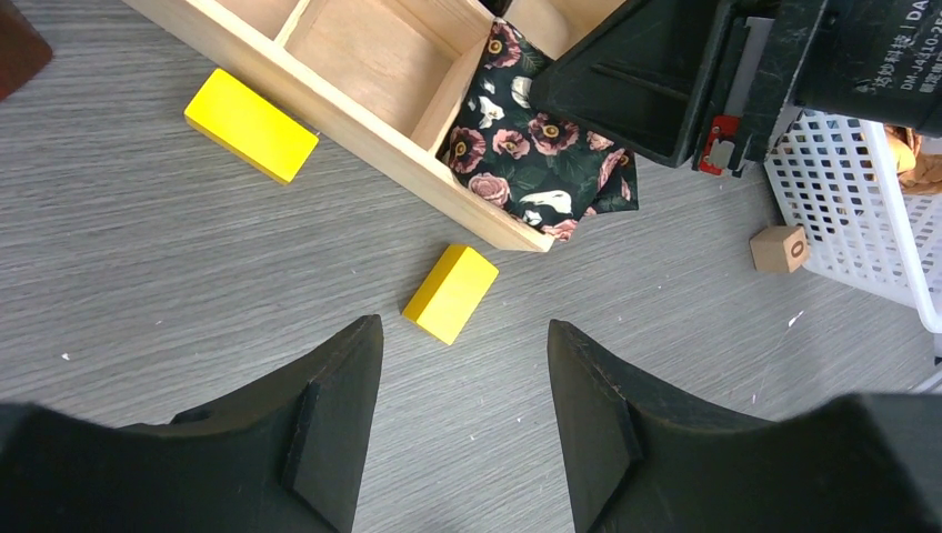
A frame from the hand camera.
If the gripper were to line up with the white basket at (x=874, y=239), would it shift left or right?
Should be right.
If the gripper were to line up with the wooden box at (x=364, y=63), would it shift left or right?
Should be left.
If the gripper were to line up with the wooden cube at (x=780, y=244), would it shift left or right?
Should be right.
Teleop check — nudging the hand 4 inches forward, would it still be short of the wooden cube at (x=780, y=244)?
Yes.
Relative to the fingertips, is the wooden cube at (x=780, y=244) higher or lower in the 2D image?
The wooden cube at (x=780, y=244) is higher in the 2D image.
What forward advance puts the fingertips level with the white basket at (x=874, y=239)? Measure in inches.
Around 6.2 inches to go.
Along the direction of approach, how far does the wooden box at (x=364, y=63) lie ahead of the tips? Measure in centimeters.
About 16.1 centimeters, forward only.
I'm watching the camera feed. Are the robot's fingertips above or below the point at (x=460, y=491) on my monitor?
In the 2D image, the robot's fingertips are above the point at (x=460, y=491).
